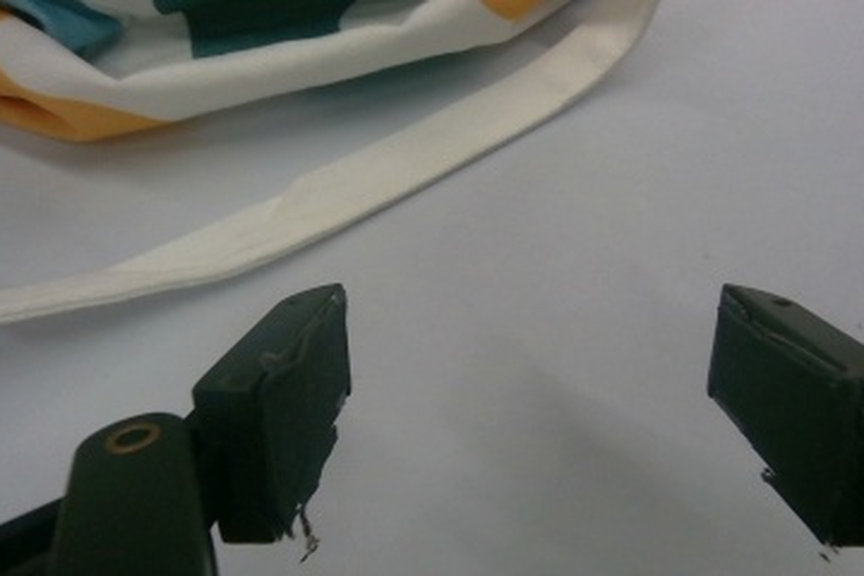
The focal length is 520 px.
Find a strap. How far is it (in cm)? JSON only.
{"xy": [373, 181], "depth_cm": 16.0}
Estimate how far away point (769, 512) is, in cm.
13.0
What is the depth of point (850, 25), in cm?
21.4
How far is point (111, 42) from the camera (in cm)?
16.9
